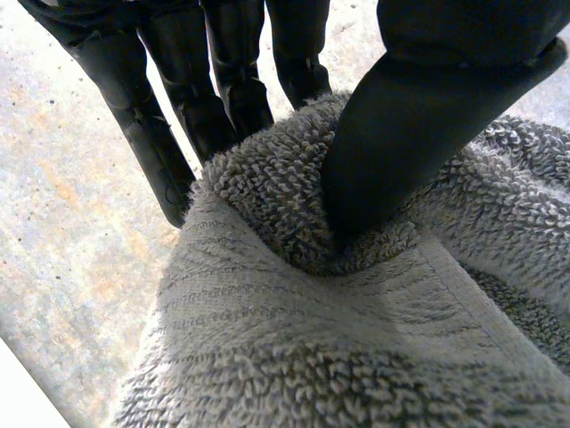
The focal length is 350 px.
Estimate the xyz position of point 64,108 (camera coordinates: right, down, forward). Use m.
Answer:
(-0.412, -0.202, 0.646)

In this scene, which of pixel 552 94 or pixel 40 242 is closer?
pixel 40 242

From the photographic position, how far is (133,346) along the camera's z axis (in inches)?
24.75

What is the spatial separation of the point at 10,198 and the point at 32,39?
0.300 metres

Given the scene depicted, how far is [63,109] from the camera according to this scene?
0.645m

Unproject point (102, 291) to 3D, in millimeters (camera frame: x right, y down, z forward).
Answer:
(-331, 134, 628)

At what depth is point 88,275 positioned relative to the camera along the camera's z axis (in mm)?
626

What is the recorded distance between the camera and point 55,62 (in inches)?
25.60

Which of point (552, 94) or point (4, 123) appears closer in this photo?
point (4, 123)

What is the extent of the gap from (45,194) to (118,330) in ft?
0.914

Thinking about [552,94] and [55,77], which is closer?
[55,77]

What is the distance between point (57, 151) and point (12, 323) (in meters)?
0.313

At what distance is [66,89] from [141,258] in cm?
34.6

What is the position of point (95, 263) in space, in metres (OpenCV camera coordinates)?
(-0.345, 0.084, 0.630)

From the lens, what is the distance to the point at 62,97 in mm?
647

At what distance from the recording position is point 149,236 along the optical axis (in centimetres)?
64.9

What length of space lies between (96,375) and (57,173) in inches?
14.61

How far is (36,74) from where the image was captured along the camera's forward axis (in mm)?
643

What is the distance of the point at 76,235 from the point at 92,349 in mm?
206

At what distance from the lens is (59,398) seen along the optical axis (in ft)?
1.977

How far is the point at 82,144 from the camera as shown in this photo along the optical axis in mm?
645
